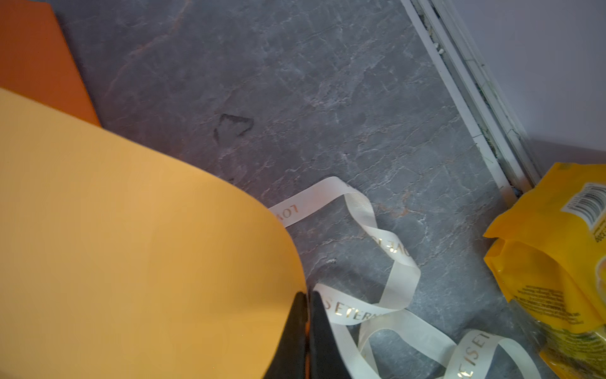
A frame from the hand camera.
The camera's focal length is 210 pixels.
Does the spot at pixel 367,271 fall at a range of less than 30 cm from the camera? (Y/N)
Y
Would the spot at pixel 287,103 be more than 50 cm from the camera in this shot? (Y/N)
N
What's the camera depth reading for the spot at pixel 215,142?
Roughly 24.6 cm
